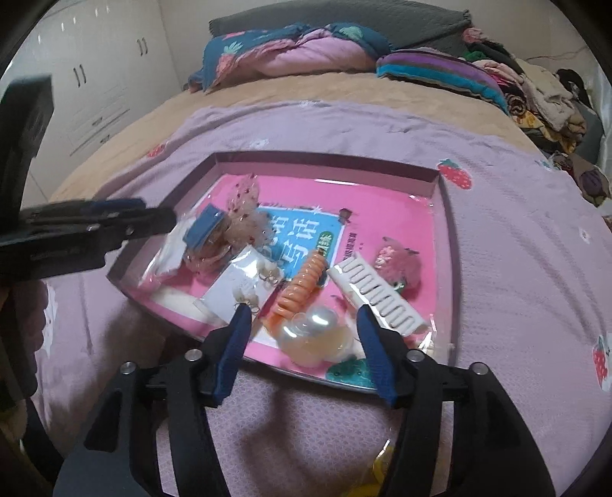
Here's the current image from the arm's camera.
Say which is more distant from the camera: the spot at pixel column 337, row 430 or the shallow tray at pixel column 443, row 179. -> the shallow tray at pixel column 443, row 179
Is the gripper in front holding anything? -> No, its black jaws are open and appear to be empty.
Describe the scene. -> A shallow pink box of hair accessories and other small items sits on a lilac cover with strawberry designs, on a bed. Black gripper jaws reach in from the bottom, and another black gripper shows at the left. Pillows, a pile of clothes and white cabinets are in the background.
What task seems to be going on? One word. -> Sorting
